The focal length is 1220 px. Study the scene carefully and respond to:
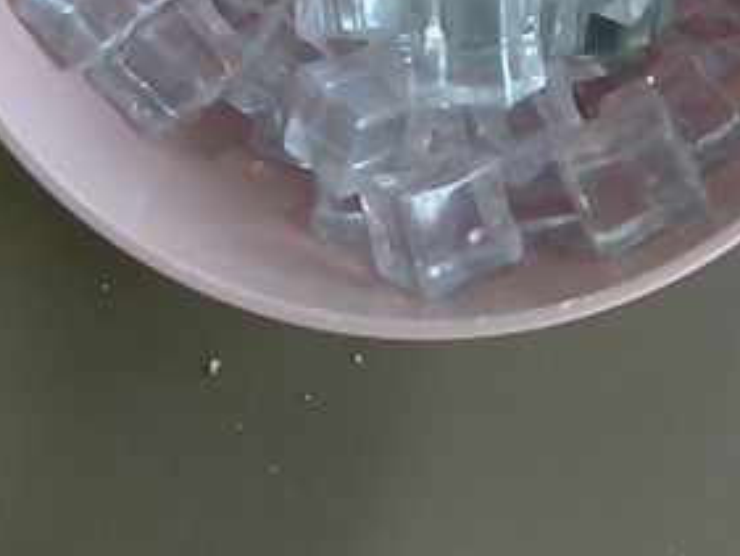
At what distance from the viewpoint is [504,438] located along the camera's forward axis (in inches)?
12.31

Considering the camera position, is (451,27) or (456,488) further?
(456,488)

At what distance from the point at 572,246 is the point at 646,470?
94 millimetres

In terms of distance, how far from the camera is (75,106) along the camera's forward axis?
250 mm

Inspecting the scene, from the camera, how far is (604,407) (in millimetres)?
308

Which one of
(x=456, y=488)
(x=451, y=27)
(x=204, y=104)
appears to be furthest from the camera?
(x=456, y=488)

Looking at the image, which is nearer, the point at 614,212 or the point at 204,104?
the point at 614,212

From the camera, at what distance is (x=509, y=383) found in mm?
311

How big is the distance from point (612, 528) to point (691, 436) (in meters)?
0.031

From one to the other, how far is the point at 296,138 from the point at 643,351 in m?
0.113

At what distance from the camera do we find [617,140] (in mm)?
232

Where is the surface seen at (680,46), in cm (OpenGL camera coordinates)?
(6.5, 4.9, -24.8)

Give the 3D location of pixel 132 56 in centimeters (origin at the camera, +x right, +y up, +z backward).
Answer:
(-4.9, 4.6, -25.8)

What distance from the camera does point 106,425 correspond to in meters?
0.328

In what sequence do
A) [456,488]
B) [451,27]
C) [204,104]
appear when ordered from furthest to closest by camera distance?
[456,488] > [204,104] > [451,27]

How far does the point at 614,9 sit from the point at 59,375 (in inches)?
7.16

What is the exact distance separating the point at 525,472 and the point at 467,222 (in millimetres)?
101

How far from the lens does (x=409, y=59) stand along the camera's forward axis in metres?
0.230

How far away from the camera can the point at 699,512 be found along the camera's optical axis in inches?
12.06

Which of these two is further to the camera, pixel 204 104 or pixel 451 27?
pixel 204 104

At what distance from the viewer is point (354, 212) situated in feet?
0.848

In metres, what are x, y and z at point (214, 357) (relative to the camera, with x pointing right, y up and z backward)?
(-0.040, -0.020, -0.323)

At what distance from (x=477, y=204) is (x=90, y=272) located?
13.0 cm
